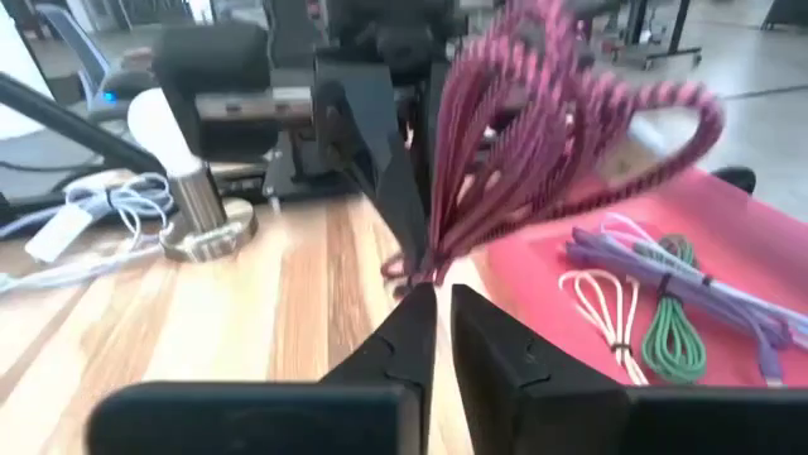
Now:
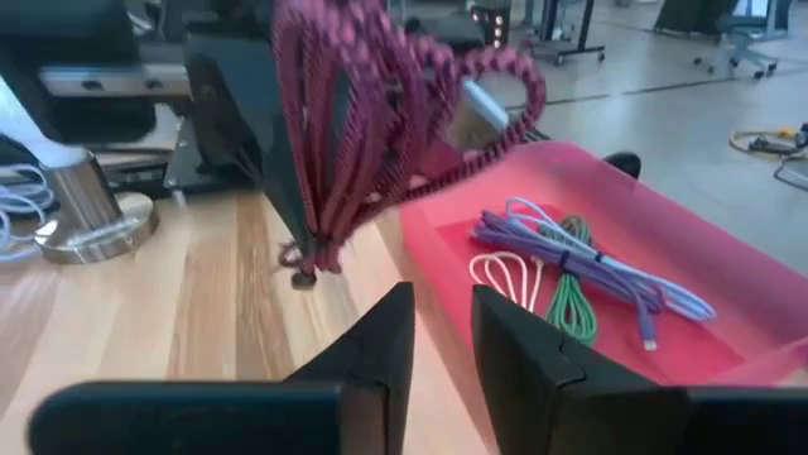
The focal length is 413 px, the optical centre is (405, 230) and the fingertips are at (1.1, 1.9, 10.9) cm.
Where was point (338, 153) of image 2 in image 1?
[487, 177]
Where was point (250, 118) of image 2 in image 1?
[368, 137]
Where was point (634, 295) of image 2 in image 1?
[752, 325]
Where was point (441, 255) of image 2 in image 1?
[529, 270]
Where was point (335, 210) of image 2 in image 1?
[467, 230]
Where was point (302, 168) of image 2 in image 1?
[440, 190]
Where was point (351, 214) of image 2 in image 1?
[480, 234]
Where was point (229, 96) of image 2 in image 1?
[350, 117]
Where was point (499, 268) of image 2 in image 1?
[591, 286]
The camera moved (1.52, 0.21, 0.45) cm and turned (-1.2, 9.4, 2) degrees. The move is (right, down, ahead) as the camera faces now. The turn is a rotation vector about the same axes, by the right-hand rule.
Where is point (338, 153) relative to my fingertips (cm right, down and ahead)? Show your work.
In image 1: (487, 177)
Lens distortion: small
Without the rotation = (487, 177) rotated by (1.2, -9.4, -2) degrees = (416, 168)
Disparity in x = 416 − 338 = 78 px
Pixels from centre = 416 − 405 = 11 px
Depth = (focal length × move right − pixels from centre × move ahead) / disparity = (413 × 1.52 − 11 × 0.45) / 78 = (627.76 − 4.95) / 78 = 622.81 / 78 = 8.0 cm
Right of the camera = (x − centre x) × depth / focal length = (338 − 405) × 8.0 / 413 = -1.3 cm
Down from the camera = (y − centre y) × depth / focal length = (153 − 230) × 8.0 / 413 = -1.5 cm
Offset = (right, down, depth) − fingertips = (-1.3, -1.5, 8.0) − (1.1, 1.9, 10.9) = (-2.4, -3.4, -2.9) cm
Is that point where the fingertips would close? no
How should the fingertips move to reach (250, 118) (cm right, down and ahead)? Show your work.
In image 1: (368, 137)
Lens distortion: small
Without the rotation = (368, 137) rotated by (1.2, -9.4, -2) degrees = (294, 128)
Disparity in x = 294 − 250 = 44 px
Pixels from centre = 294 − 405 = -111 px
Depth = (focal length × move right − pixels from centre × move ahead) / disparity = (413 × 1.52 − (-111) × 0.45) / 44 = (627.76 − (-49.95)) / 44 = 677.71 / 44 = 15.4 cm
Right of the camera = (x − centre x) × depth / focal length = (250 − 405) × 15.4 / 413 = -5.8 cm
Down from the camera = (y − centre y) × depth / focal length = (118 − 230) × 15.4 / 413 = -4.2 cm
Offset = (right, down, depth) − fingertips = (-5.8, -4.2, 15.4) − (1.1, 1.9, 10.9) = (-6.9, -6.1, 4.5) cm
Is that point where the fingertips would close? no
